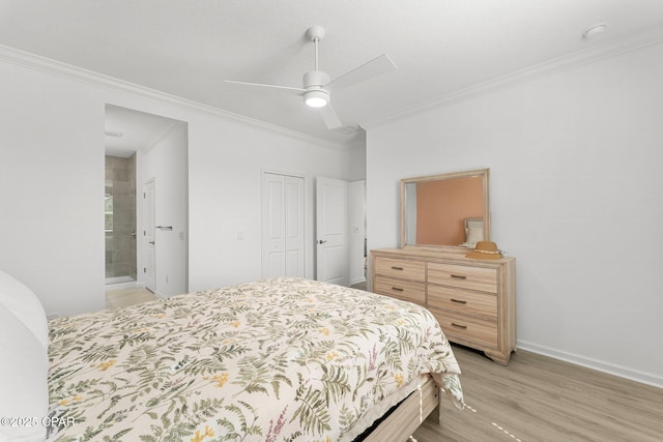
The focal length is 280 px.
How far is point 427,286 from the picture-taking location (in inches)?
112

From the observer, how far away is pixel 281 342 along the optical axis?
1200 millimetres

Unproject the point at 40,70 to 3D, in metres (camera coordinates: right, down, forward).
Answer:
(-2.50, -1.29, 2.38)

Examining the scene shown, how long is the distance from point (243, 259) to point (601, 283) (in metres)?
3.68

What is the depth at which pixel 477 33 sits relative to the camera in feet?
6.77

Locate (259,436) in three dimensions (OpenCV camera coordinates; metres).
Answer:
(-0.21, 0.62, 0.80)

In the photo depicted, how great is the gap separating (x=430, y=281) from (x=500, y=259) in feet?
2.18

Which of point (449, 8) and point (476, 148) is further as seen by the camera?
point (476, 148)

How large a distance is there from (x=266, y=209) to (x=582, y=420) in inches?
144

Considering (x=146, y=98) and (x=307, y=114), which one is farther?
(x=307, y=114)

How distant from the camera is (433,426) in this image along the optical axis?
5.49 ft

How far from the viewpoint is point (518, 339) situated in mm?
2676

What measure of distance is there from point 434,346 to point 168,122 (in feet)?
12.5

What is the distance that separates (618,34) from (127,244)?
720cm

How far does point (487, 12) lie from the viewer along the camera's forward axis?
1.85m

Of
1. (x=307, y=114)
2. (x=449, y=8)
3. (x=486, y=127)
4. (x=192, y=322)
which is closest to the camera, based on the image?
(x=192, y=322)

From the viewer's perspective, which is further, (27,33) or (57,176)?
(57,176)

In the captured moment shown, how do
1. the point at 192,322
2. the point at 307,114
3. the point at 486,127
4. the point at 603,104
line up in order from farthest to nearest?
the point at 307,114 → the point at 486,127 → the point at 603,104 → the point at 192,322

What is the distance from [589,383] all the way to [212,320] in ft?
8.97

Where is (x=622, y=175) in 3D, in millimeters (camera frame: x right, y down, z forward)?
(2299, -361, 2189)

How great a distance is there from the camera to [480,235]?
2.87m

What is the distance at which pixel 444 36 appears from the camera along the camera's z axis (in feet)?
6.87

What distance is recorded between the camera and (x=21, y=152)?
2305 millimetres
